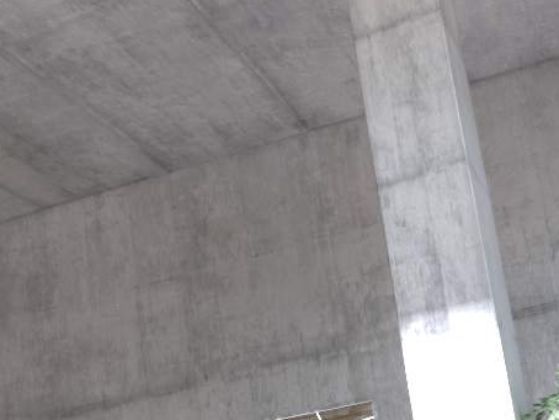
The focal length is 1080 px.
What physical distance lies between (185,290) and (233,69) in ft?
6.48

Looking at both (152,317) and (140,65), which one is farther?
(152,317)

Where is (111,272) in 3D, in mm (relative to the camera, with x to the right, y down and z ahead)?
(-1431, 538, 9194)

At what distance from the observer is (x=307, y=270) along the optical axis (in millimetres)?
8531

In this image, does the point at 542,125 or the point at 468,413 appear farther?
the point at 542,125

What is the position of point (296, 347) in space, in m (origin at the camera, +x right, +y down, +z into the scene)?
(0.13, 1.07, 8.36)

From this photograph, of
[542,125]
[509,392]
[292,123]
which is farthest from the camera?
[292,123]

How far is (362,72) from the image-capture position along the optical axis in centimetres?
498

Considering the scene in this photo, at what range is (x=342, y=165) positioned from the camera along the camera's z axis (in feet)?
28.6

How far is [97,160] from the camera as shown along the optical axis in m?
8.91

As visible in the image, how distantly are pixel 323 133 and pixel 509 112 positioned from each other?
1480 millimetres

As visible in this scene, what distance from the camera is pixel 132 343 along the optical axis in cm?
891

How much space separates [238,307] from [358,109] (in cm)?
182

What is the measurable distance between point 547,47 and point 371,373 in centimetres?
271

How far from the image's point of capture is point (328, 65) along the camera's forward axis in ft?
26.2

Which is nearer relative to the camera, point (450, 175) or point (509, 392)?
point (509, 392)

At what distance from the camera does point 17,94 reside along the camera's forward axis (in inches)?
307

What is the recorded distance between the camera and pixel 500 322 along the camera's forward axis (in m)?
4.48

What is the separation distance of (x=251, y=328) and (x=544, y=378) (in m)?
2.33

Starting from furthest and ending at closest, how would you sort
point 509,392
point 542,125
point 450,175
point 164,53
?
point 542,125, point 164,53, point 450,175, point 509,392

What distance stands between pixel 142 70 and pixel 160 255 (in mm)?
1901

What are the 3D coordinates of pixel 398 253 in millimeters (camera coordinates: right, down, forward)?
(507, 188, 4637)

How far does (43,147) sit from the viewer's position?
8.57m
